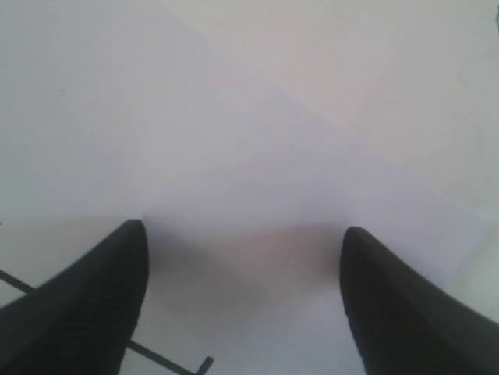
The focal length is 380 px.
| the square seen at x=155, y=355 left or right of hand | Left |
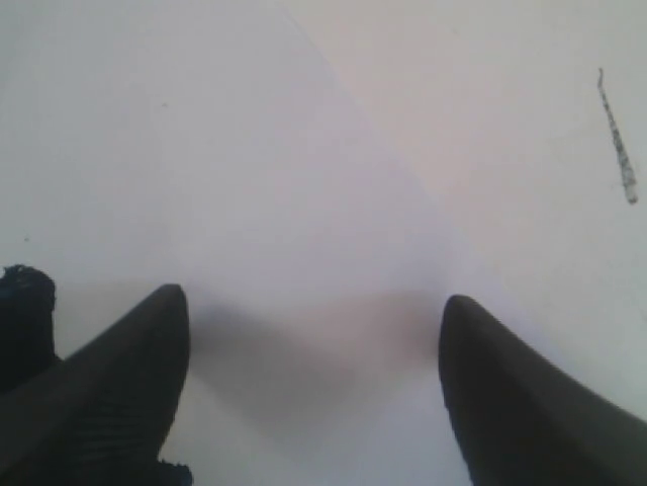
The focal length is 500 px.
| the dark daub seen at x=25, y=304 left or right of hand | Left |
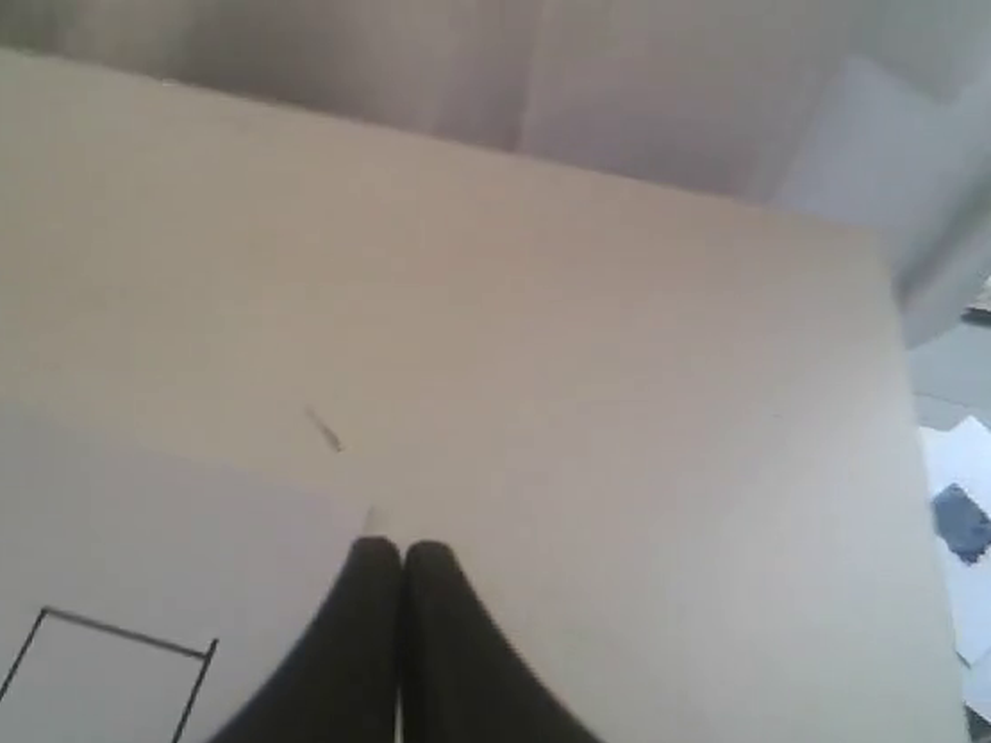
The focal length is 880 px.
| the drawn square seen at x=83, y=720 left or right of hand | Left |
